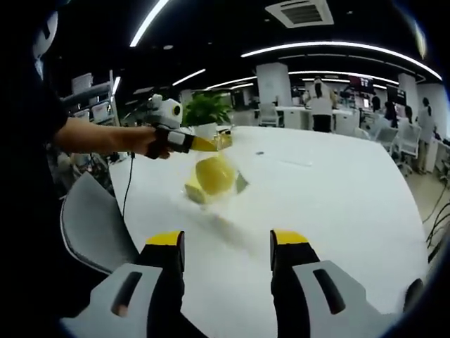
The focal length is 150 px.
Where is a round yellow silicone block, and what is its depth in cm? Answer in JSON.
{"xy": [214, 172], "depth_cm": 26.9}
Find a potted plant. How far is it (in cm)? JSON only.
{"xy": [205, 112], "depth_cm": 86.2}
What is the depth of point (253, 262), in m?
0.212
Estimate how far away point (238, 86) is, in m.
5.004
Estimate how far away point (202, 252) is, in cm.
24.6
